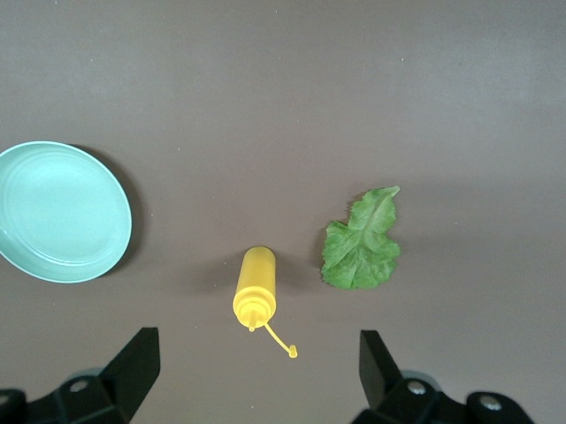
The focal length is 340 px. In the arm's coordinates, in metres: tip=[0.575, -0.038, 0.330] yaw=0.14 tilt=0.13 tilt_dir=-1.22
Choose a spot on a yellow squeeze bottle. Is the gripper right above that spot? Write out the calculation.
Yellow squeeze bottle: at (254, 304)
Where the gripper would land: (269, 200)
Error right in the image: about -0.016 m
Error up in the image: about -0.084 m
Image right, in the arm's axes = (cos(yaw), sin(yaw)) = (cos(0.14), sin(0.14)) = (0.990, 0.140)
Image up, in the arm's axes = (-sin(yaw), cos(yaw)) = (-0.140, 0.990)
Move = error right * image right + error up * image up = -0.016 * (0.990, 0.140) + (-0.084) * (-0.140, 0.990) = (-0.004, -0.085) m
Target = tip + move = (0.575, -0.038) + (-0.004, -0.085) = (0.571, -0.123) m
Distance to move = sqrt((-0.004)^2 + (-0.085)^2) = 0.085 m
Lined up (within 0.02 m)? 0.085 >= 0.02, so no
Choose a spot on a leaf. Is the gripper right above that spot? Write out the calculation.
Leaf: at (358, 252)
Where the gripper would land: (269, 200)
Error right in the image: about 0.130 m
Error up in the image: about -0.077 m
Image right, in the arm's axes = (cos(yaw), sin(yaw)) = (cos(0.14), sin(0.14)) = (0.990, 0.140)
Image up, in the arm's axes = (-sin(yaw), cos(yaw)) = (-0.140, 0.990)
Move = error right * image right + error up * image up = 0.130 * (0.990, 0.140) + (-0.077) * (-0.140, 0.990) = (0.139, -0.058) m
Target = tip + move = (0.575, -0.038) + (0.139, -0.058) = (0.714, -0.096) m
Distance to move = sqrt(0.139^2 + (-0.058)^2) = 0.151 m
Lined up (within 0.02 m)? 0.151 >= 0.02, so no
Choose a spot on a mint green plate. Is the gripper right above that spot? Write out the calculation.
Mint green plate: at (65, 215)
Where the gripper would land: (269, 200)
Error right in the image: about -0.285 m
Error up in the image: about -0.017 m
Image right, in the arm's axes = (cos(yaw), sin(yaw)) = (cos(0.14), sin(0.14)) = (0.990, 0.140)
Image up, in the arm's axes = (-sin(yaw), cos(yaw)) = (-0.140, 0.990)
Move = error right * image right + error up * image up = -0.285 * (0.990, 0.140) + (-0.017) * (-0.140, 0.990) = (-0.280, -0.057) m
Target = tip + move = (0.575, -0.038) + (-0.280, -0.057) = (0.295, -0.095) m
Distance to move = sqrt((-0.280)^2 + (-0.057)^2) = 0.286 m
Lined up (within 0.02 m)? 0.286 >= 0.02, so no
